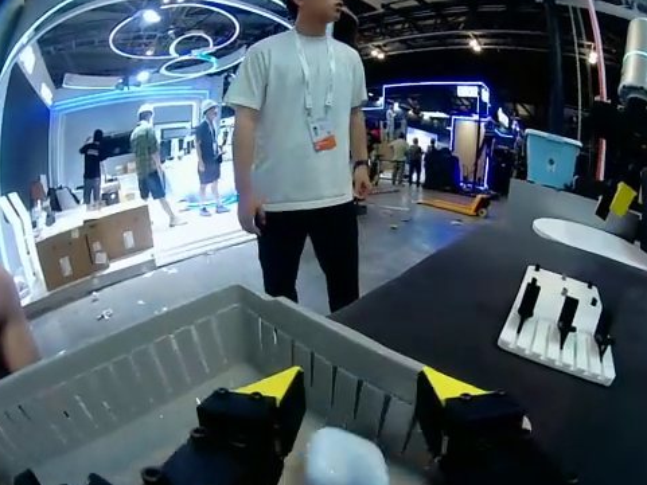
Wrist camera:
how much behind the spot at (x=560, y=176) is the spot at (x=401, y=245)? 1.50 m.
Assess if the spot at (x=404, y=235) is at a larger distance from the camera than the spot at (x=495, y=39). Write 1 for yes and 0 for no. 0
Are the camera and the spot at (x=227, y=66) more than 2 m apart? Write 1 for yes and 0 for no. 1
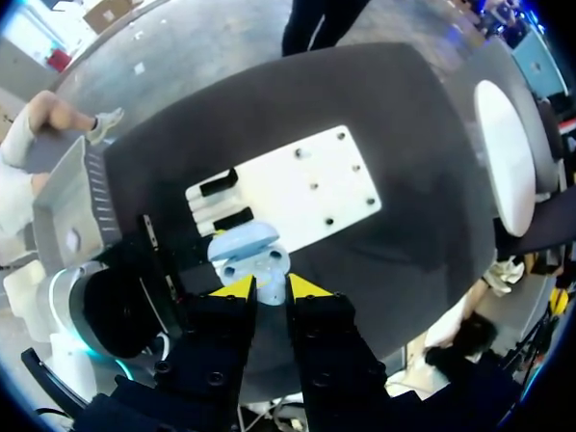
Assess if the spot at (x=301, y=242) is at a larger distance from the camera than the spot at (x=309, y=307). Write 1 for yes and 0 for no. 1
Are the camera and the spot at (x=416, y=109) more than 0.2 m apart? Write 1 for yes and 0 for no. 1
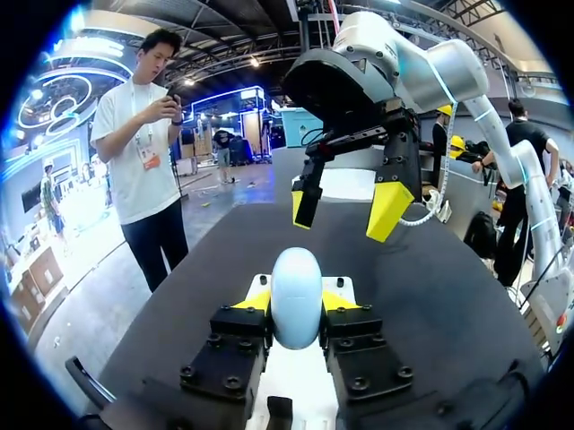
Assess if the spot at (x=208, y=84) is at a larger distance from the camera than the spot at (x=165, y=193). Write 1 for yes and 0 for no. 1
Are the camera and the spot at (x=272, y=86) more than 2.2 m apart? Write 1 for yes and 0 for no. 1
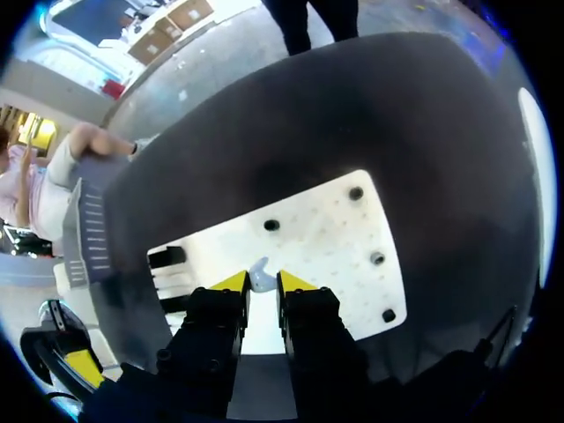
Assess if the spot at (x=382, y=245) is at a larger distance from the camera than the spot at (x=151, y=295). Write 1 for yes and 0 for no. 0
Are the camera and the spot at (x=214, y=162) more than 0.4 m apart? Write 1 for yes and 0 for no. 0
